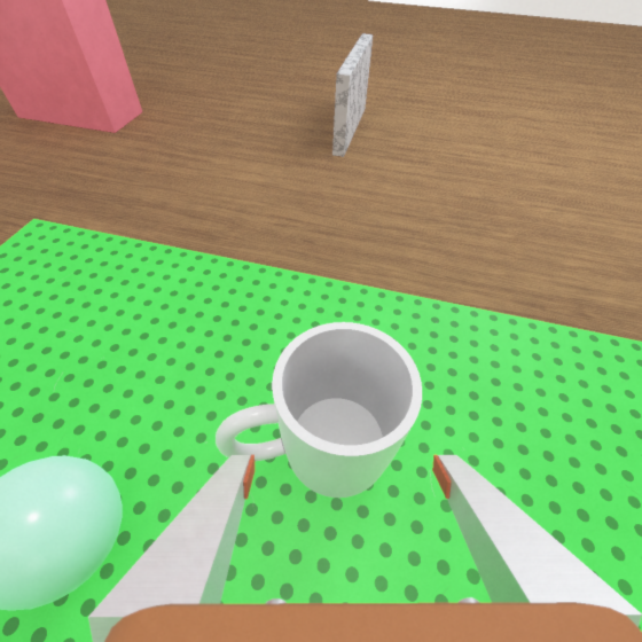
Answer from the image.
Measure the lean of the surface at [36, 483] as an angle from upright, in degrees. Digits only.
66

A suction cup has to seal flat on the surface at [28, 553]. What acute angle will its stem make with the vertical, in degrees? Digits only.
37

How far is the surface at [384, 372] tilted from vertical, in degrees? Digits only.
1

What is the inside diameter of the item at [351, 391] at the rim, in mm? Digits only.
64

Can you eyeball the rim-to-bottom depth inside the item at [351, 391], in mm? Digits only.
79

